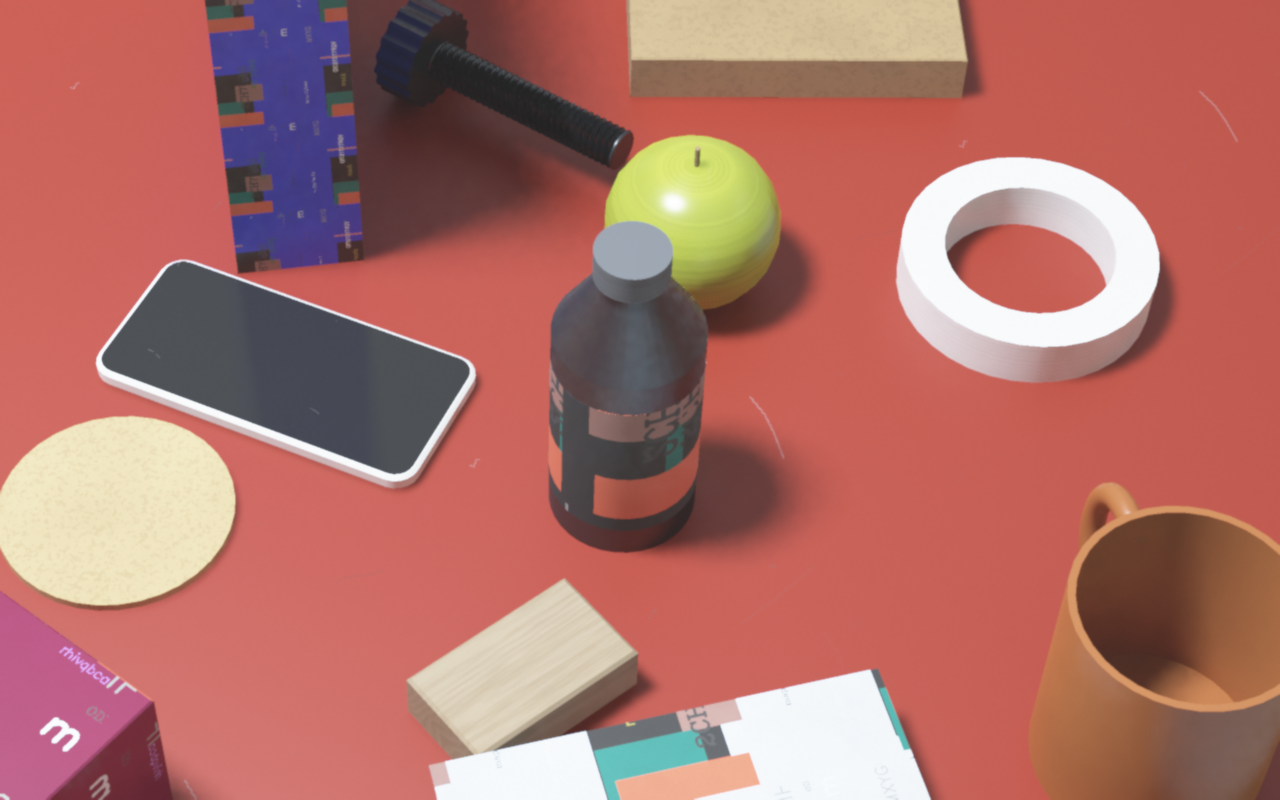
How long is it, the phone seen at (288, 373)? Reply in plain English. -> Measured along its longest side, the phone seen at (288, 373) is about 6.0 in.
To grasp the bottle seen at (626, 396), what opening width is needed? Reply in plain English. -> The bottle seen at (626, 396) measures 2.3 in across.
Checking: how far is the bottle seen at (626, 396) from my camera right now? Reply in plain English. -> From the viewpoint of this photo, the bottle seen at (626, 396) is 40.1 in away.
